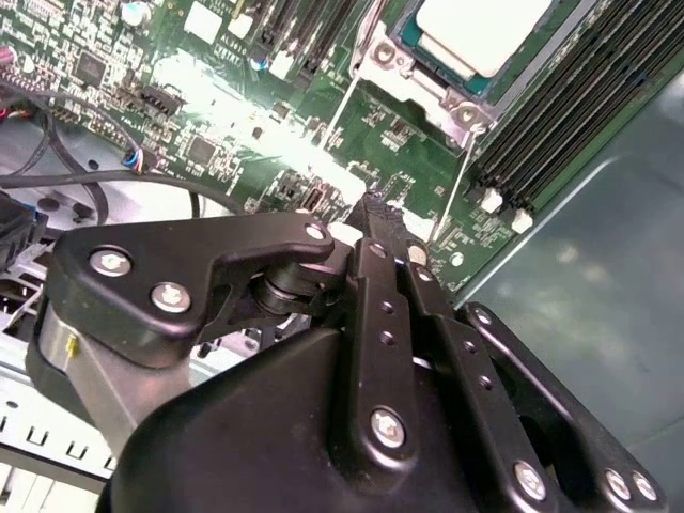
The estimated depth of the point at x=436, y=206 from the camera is 22.3 centimeters.
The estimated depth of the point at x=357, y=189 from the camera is 21.9 centimeters.
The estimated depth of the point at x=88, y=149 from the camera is 22.3 centimeters.
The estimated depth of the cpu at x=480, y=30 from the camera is 17.2 centimeters.
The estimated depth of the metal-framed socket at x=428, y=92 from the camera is 18.7 centimeters.
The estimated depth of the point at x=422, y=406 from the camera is 8.1 centimeters.
